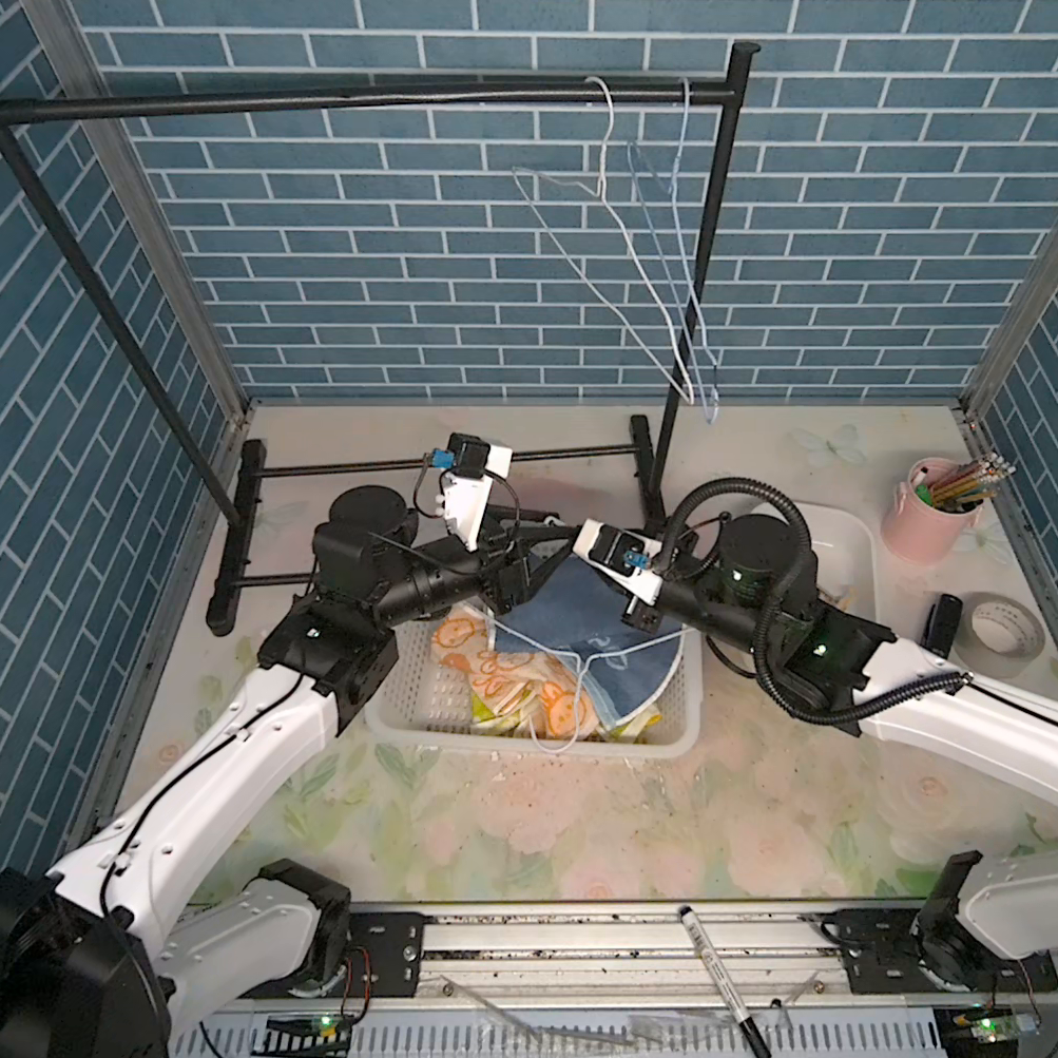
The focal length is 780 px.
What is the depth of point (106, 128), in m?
0.90
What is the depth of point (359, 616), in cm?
59.4
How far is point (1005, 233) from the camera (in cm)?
104.3
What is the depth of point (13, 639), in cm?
77.4
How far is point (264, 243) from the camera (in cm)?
105.2
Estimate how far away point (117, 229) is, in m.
0.97
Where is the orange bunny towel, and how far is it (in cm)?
(551, 694), 82.5 cm
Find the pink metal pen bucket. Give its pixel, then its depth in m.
(924, 534), 1.018 m
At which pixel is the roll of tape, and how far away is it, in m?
(997, 637), 0.986 m
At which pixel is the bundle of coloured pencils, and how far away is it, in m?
(976, 480), 0.933 m
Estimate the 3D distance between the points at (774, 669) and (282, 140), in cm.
83.1
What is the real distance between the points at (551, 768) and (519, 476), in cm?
42.4
